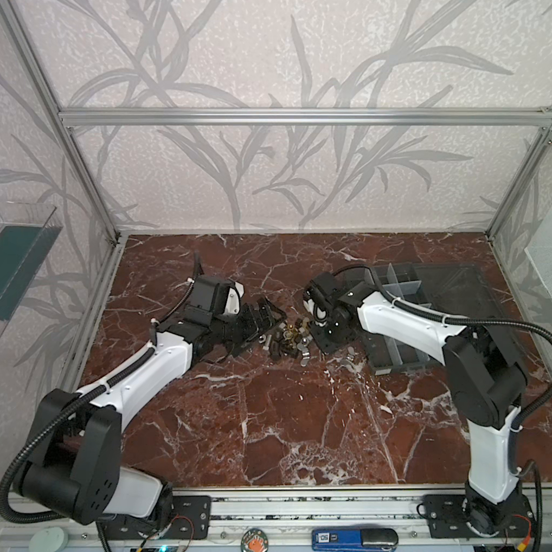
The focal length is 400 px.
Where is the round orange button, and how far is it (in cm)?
(255, 546), 71.9 cm
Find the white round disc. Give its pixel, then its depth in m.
(51, 540), 0.711 m
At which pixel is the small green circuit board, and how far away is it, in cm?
(166, 550), 72.0 cm
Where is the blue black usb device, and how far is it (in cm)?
(344, 540), 69.3 cm
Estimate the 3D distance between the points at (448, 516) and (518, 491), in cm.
15.5
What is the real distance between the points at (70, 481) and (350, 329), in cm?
50.0
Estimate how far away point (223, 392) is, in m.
0.915
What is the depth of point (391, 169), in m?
1.119
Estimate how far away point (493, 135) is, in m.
1.040
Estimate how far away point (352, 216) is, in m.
1.247
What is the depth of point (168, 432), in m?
0.859
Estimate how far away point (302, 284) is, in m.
1.117
